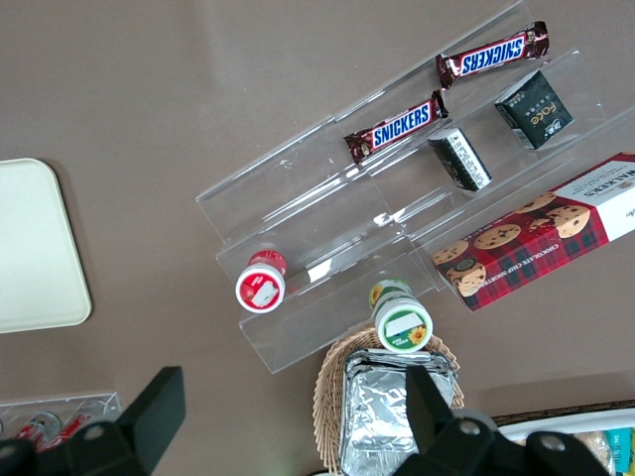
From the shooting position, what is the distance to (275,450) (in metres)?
0.675

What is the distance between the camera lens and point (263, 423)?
0.663 m

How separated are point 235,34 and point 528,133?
385mm

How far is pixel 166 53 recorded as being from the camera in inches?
20.80

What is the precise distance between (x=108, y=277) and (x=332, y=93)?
16.90 inches

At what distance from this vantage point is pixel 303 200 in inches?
22.34

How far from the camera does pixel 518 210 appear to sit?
47.7 centimetres

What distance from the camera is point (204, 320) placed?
61.7 centimetres

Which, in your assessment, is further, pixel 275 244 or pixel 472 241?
pixel 275 244

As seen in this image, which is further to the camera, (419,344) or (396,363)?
(396,363)

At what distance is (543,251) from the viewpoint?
37.9 centimetres

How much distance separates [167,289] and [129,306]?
0.067 meters

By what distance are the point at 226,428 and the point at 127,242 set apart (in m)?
0.349

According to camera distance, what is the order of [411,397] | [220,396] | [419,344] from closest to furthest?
[411,397] < [419,344] < [220,396]

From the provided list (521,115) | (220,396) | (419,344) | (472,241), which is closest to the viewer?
(419,344)

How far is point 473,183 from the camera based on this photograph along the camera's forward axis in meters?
0.442

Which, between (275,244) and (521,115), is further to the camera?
(275,244)

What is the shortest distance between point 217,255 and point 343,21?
0.352 meters

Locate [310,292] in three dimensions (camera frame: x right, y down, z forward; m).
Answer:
(-0.019, 0.081, 0.557)

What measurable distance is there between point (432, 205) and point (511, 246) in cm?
19.8

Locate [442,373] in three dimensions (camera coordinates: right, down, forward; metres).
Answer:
(0.167, 0.196, 0.558)

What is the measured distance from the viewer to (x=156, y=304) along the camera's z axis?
610 mm

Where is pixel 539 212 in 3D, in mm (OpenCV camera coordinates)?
(230, -24, 423)
